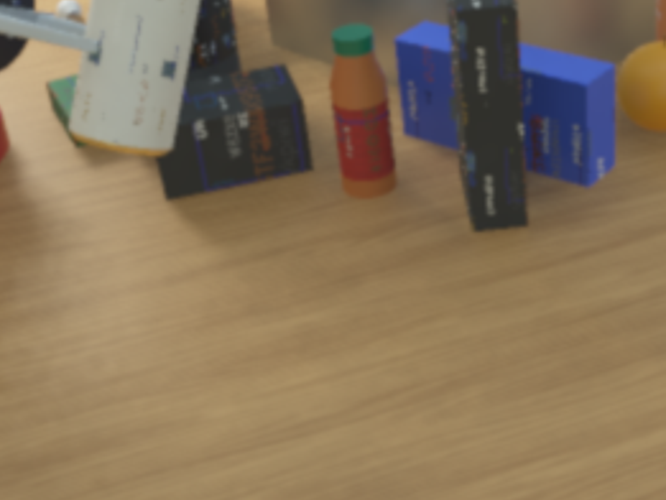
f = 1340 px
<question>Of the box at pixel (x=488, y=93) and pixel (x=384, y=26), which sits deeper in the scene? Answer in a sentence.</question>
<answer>In terms of distance to the camera, between the box at pixel (x=488, y=93) and pixel (x=384, y=26) the larger belongs to pixel (x=384, y=26).</answer>
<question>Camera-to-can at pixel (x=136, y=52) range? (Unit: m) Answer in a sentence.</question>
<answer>The range from the camera to the can at pixel (x=136, y=52) is 0.835 m.</answer>
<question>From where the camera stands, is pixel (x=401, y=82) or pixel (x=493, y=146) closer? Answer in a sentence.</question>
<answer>Comparing pixel (x=401, y=82) with pixel (x=493, y=146), the nearer to the camera is pixel (x=493, y=146).</answer>
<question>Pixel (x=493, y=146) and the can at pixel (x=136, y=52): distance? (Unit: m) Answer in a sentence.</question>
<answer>distance from pixel (x=493, y=146) to the can at pixel (x=136, y=52) is roughly 0.252 m</answer>
